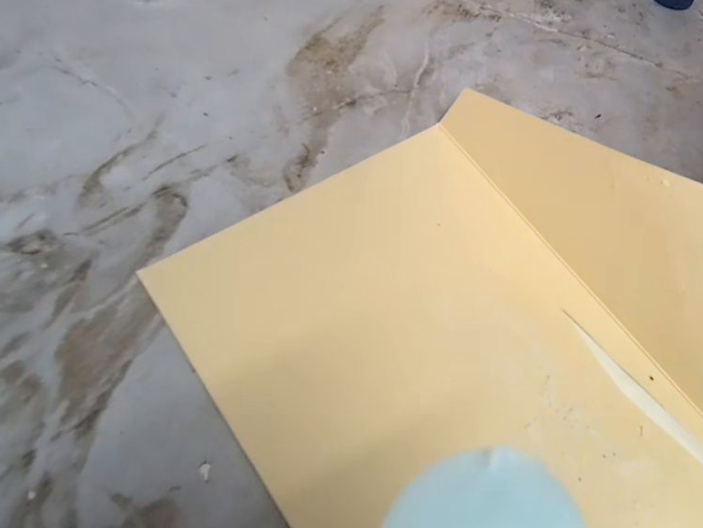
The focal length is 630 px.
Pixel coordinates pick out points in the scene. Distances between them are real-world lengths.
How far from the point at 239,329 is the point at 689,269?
0.420 ft

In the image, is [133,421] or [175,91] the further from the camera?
[175,91]

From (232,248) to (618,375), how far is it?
12.1cm

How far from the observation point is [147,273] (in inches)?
7.72

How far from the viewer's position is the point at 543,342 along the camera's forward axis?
18.4cm

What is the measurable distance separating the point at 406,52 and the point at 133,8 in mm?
101

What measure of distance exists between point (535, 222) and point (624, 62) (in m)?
0.104

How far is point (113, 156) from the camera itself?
218 millimetres

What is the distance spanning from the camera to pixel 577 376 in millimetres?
177

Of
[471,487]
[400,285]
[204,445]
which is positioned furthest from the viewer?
[400,285]

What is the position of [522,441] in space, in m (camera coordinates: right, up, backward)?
(0.047, -0.046, -0.168)

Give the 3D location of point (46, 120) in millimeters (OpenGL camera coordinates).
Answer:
(-92, 43, -224)

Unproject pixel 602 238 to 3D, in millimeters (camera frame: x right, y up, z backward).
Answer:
(78, 7, -184)

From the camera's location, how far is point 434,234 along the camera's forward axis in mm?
205

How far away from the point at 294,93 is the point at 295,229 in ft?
0.185

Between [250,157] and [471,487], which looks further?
[250,157]

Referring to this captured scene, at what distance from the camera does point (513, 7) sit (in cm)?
27.0

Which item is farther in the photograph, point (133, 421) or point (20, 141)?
point (20, 141)

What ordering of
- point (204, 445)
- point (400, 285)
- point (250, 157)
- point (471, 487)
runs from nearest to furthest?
point (471, 487) → point (204, 445) → point (400, 285) → point (250, 157)

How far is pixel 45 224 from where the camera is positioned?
0.671 ft

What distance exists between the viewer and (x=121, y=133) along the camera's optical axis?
0.223m

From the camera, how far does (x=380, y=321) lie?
0.189 metres

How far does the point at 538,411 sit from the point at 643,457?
32 millimetres
